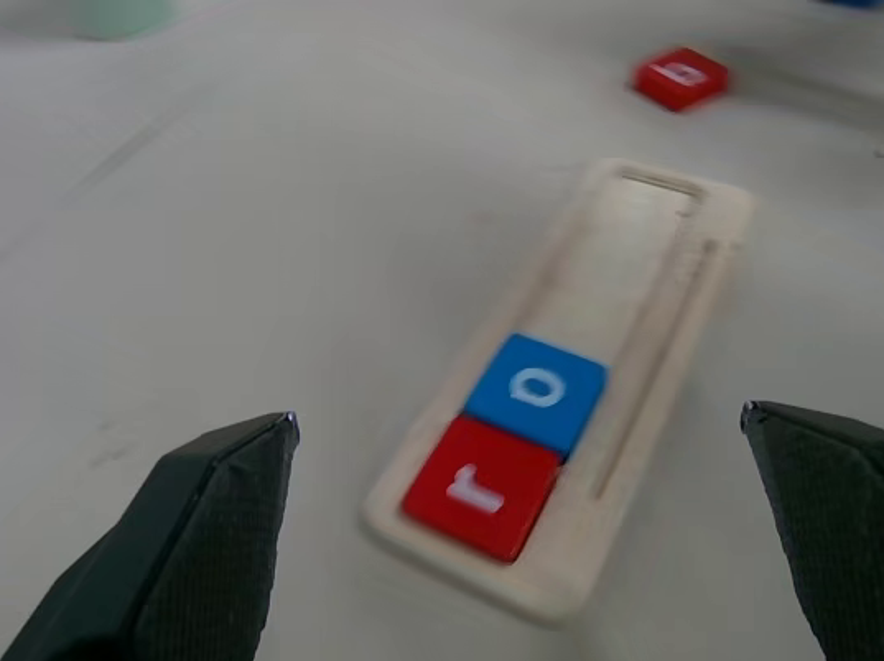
Where along the depth axis is the tray, counting from the camera?
[1] 21.9cm [2] 11.9cm [3] 74.5cm [4] 40.4cm
=> [1]
How wide does the hand have to open to take the tray?
[1] 2.8cm [2] 6.6cm [3] 4.3cm [4] 10.0cm
=> [2]
